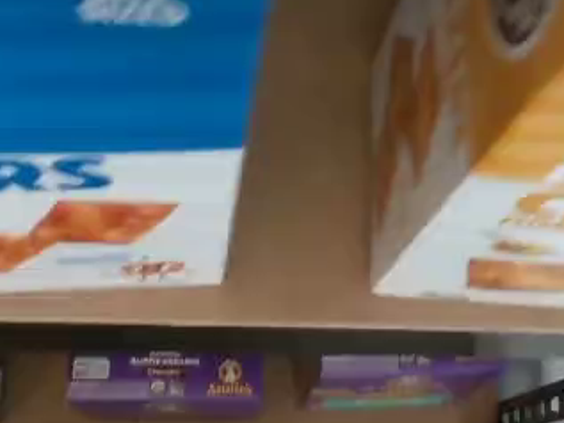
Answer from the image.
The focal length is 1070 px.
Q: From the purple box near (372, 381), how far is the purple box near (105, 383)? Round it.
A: 0.20 m
